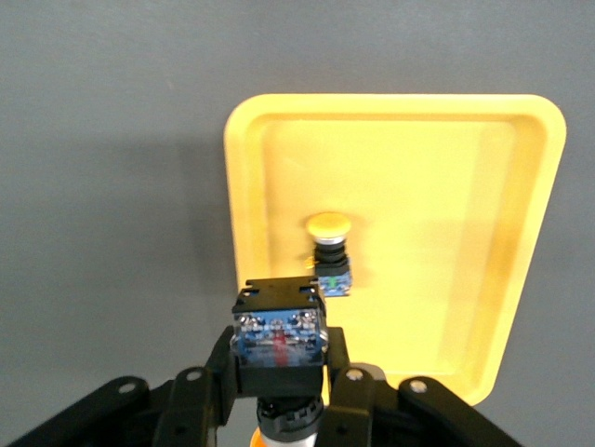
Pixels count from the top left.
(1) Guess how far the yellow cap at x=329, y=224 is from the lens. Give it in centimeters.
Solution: 31.9 cm
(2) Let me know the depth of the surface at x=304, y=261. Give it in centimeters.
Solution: 36.2 cm
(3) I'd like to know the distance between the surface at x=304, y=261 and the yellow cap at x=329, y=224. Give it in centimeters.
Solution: 6.0 cm
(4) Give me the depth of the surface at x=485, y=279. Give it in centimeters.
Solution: 35.9 cm
